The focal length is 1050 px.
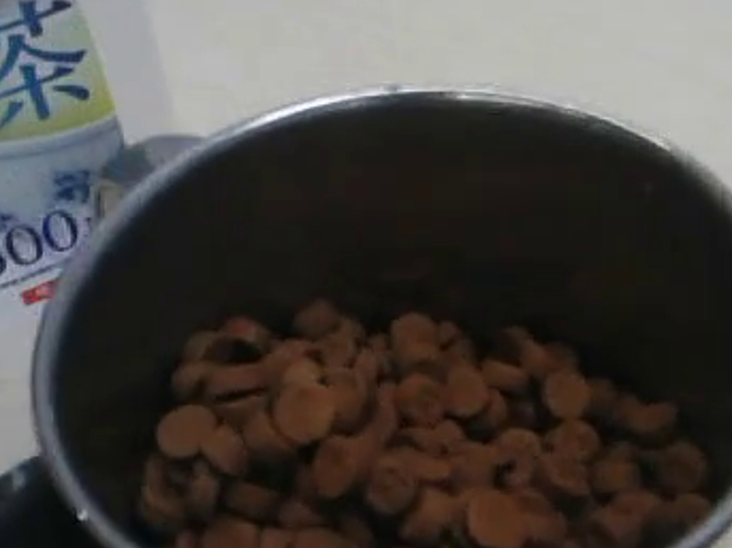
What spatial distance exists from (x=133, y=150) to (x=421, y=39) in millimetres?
131

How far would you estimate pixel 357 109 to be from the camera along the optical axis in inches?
5.45

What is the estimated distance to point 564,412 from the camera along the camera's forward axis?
0.14 m

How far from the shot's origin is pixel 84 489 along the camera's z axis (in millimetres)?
106

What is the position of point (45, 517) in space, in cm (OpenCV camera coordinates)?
(-3.1, 2.4, 10.6)

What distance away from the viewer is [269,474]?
128mm

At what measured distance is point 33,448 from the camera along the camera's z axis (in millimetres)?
210

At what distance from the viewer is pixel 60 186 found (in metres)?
0.20

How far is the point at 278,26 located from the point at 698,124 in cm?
13.0

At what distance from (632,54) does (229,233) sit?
18.9 centimetres

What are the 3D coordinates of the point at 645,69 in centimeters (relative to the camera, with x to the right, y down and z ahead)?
(7.8, -5.7, 28.9)

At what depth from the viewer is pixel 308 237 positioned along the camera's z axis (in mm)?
147

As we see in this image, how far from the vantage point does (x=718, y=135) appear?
10.37 inches

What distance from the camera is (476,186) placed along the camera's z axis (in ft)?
0.47

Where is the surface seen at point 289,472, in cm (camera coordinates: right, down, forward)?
(-0.9, 2.4, 12.8)
